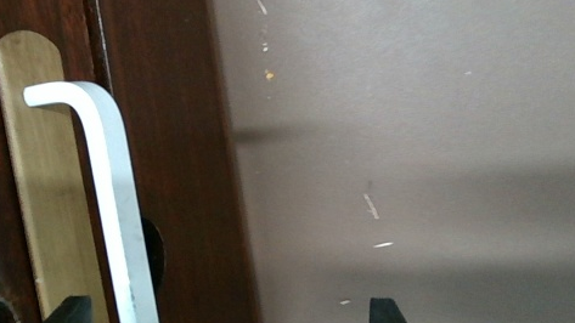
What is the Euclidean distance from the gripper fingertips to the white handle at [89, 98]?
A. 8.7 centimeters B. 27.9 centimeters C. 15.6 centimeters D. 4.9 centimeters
A
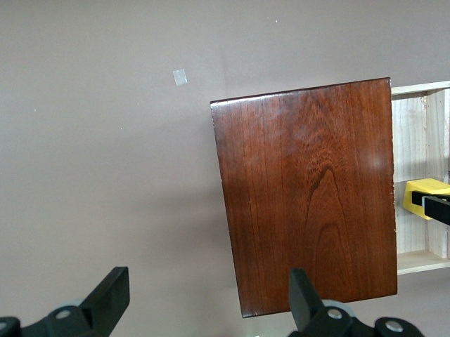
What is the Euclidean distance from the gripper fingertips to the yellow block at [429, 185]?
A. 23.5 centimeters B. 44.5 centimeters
B
